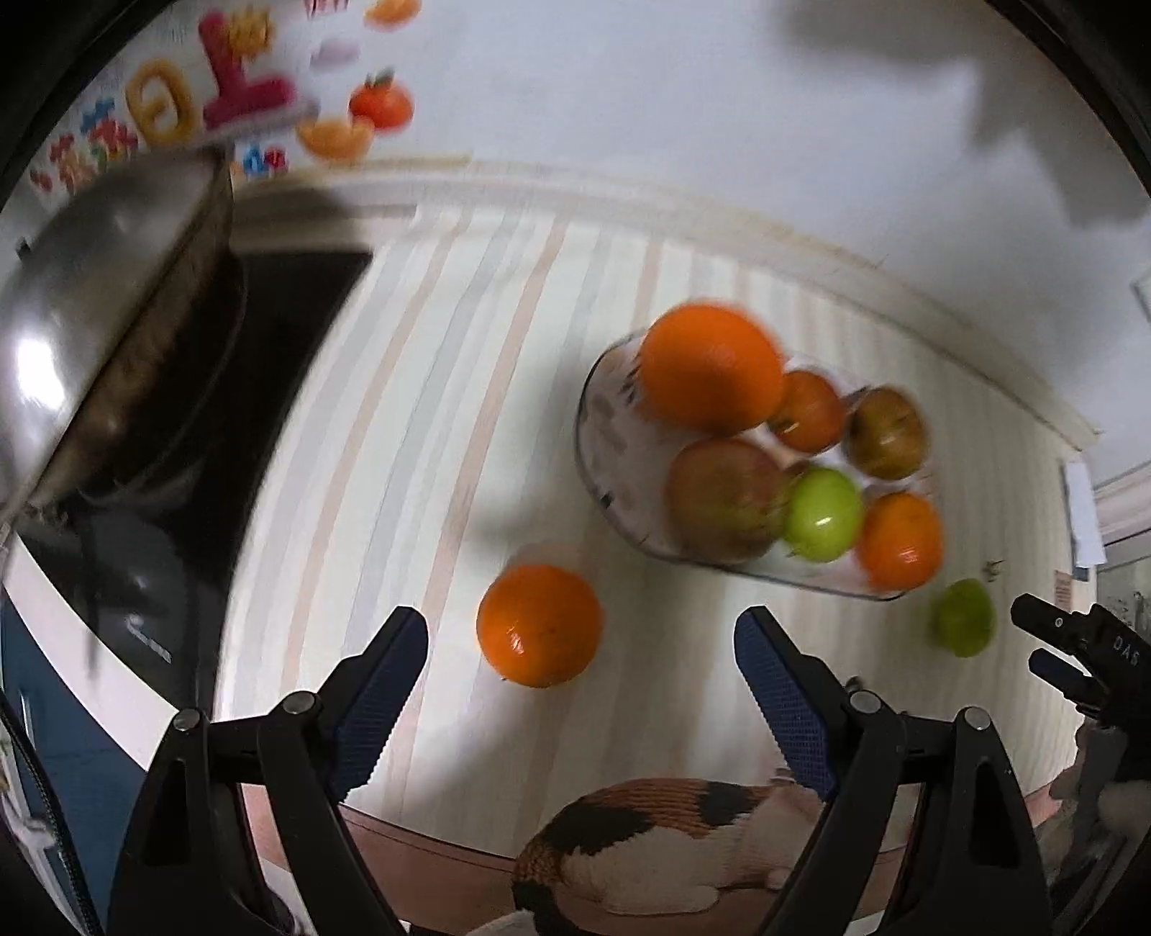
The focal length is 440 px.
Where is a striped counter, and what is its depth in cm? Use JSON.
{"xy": [403, 431], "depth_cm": 26.9}
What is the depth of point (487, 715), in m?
0.22
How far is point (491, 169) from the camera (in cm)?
29.8
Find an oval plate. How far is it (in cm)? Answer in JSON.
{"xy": [596, 447], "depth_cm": 25.1}
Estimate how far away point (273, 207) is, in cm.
31.6
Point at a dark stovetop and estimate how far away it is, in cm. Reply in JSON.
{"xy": [287, 317], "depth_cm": 28.7}
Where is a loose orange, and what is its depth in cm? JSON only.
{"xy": [540, 623], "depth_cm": 19.4}
